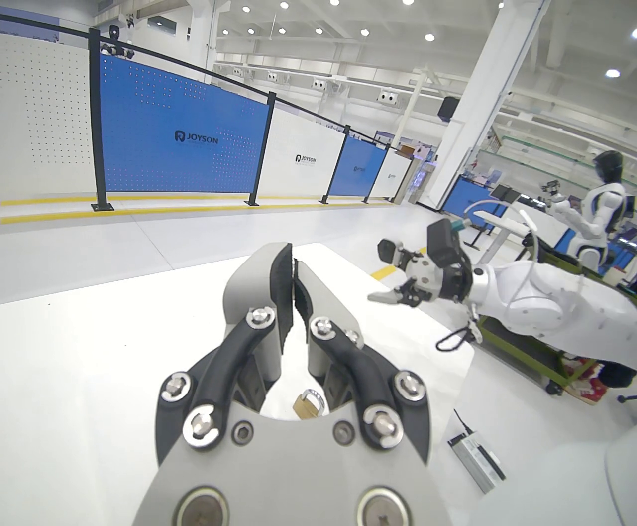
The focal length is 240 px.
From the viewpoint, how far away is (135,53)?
58.55 inches

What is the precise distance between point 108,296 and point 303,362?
38.4 centimetres

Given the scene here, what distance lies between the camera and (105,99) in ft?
4.778

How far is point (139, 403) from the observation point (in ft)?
0.989

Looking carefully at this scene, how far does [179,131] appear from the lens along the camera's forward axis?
6.180 feet

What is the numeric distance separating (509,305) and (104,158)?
231.0 centimetres

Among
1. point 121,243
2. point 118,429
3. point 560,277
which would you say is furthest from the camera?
point 121,243

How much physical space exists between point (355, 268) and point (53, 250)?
5.403 ft

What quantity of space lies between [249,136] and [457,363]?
98.52 inches

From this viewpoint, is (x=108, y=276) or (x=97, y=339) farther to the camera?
(x=108, y=276)

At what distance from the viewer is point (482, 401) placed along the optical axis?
125.5cm

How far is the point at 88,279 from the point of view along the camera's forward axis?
119.0 cm

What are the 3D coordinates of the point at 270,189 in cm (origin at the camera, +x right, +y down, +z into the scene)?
(-37.4, -93.8, 290.1)

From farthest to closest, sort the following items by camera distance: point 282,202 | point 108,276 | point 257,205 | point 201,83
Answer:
1. point 282,202
2. point 257,205
3. point 201,83
4. point 108,276

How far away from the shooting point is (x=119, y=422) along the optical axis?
276 mm

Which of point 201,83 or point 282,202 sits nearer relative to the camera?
point 201,83

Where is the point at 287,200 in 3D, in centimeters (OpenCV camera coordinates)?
(-18.9, -90.0, 327.8)

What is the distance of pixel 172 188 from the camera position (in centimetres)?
208.5

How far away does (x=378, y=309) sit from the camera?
25.71 inches

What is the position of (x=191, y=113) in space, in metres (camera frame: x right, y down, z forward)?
(-0.893, -1.232, 1.872)

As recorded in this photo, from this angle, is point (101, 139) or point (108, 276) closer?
point (108, 276)

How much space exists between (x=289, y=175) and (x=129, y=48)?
6.129 ft

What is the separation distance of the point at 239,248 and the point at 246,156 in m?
1.142
